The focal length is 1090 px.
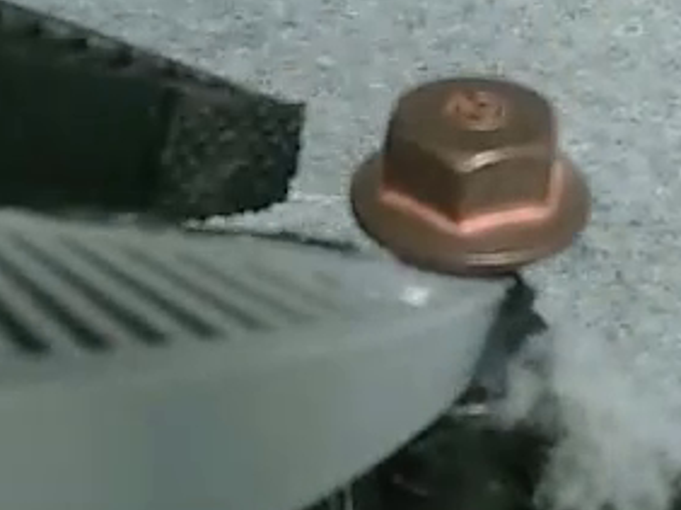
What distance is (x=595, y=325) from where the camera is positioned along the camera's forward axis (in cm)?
25.6

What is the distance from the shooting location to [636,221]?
0.925ft

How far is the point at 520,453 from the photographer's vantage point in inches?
4.19

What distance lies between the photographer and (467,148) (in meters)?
0.094

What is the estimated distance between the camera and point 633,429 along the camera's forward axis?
0.108 m

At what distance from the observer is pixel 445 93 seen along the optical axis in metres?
0.101

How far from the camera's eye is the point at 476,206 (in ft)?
0.315

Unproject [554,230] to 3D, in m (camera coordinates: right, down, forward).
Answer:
(0.019, -0.002, 0.098)

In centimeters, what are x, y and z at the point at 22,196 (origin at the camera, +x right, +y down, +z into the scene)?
(-2.8, -0.5, 10.2)

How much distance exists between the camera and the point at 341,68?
1.121ft

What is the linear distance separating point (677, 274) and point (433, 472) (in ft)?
0.582

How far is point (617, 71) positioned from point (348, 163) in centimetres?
9.4

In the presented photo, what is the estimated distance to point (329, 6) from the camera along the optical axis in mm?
369

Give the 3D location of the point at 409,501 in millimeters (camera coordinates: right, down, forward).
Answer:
(7, 24, 109)

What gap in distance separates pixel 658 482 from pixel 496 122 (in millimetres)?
38

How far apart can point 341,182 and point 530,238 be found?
0.206m
